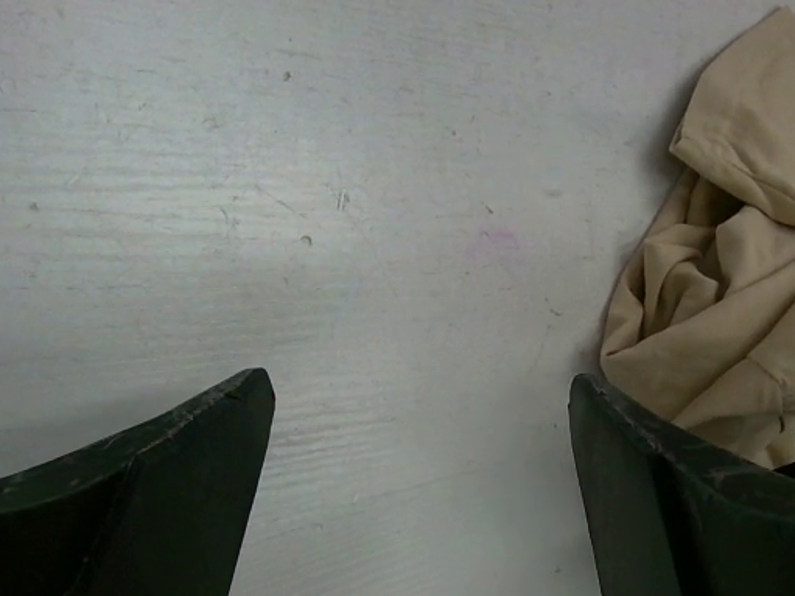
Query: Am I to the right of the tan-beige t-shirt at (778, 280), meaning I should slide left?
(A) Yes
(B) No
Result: B
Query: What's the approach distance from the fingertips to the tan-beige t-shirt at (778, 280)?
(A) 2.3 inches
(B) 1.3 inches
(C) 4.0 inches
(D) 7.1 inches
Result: C
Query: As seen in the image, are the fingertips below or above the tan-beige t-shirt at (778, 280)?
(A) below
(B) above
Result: A
